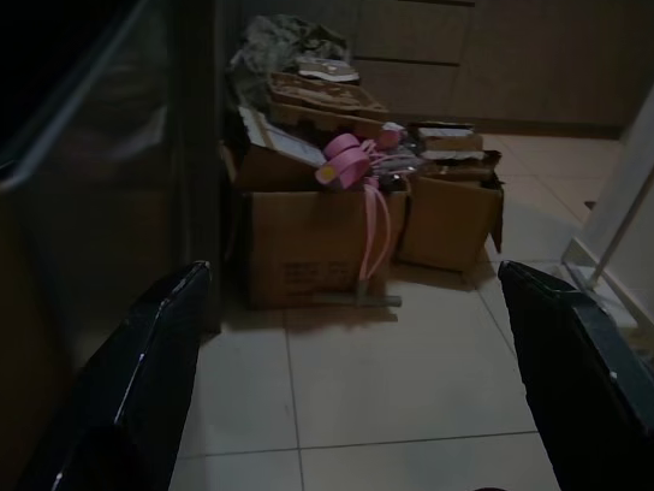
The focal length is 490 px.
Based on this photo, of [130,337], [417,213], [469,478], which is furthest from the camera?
[417,213]

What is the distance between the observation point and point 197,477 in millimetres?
839

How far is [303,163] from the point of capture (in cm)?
97.5

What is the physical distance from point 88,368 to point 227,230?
0.97 m

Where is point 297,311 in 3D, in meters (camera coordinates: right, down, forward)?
(-0.070, 0.156, 1.150)

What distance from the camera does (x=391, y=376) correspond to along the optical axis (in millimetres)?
1044

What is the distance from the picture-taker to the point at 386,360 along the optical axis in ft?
3.52

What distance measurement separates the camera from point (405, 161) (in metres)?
1.12

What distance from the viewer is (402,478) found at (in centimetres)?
88.3

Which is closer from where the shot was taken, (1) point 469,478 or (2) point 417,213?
(1) point 469,478

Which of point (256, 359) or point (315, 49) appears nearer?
point (256, 359)

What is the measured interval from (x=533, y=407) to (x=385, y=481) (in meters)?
0.88

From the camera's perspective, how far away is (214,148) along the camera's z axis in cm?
81.6

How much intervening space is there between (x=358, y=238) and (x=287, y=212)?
170 millimetres

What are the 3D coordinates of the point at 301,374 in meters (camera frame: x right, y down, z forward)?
(-0.054, 0.270, 1.013)

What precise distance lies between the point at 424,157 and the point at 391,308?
1.249ft

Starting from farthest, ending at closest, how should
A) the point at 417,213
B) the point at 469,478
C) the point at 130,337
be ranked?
the point at 417,213 > the point at 469,478 > the point at 130,337

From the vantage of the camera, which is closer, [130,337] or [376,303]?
[130,337]

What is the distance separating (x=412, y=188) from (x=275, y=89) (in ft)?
1.30

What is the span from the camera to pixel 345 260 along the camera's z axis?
3.525ft

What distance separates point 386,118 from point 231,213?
0.41 m

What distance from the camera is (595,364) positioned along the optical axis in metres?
0.07

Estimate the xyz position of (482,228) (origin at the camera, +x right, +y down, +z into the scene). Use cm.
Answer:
(38.6, -4.3, 119.9)
